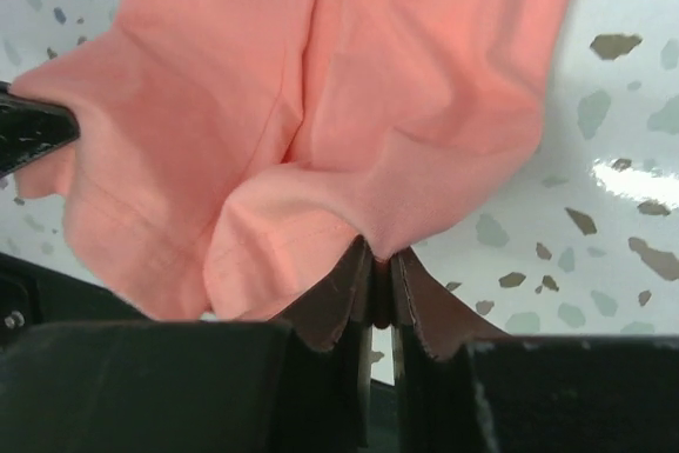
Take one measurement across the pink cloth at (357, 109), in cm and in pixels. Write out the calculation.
Physical span: about 18.7 cm
Endpoints: (73, 109), (542, 109)
Span in the image = 542 - 73 = 469 px
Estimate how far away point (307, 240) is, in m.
0.164
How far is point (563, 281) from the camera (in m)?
0.235
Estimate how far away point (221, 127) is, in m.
0.229
